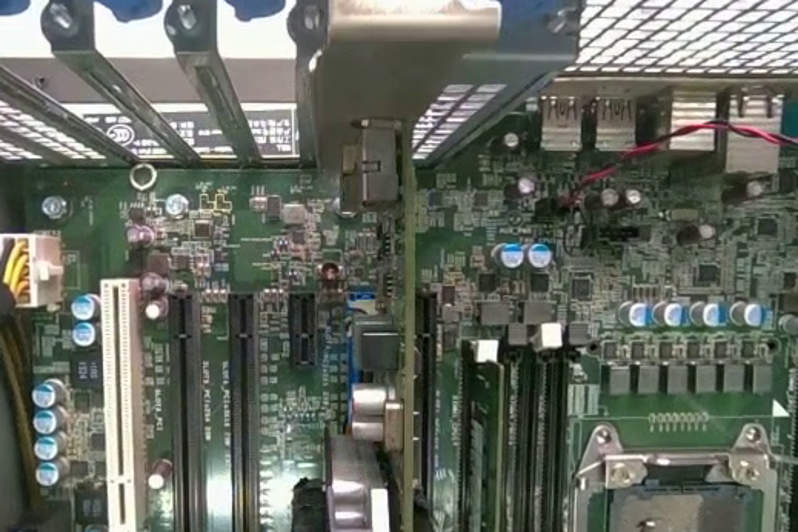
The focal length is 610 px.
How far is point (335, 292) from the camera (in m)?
0.212
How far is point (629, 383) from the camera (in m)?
0.214
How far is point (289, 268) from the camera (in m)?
0.211
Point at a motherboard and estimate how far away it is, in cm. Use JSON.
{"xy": [609, 328], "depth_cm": 21.5}
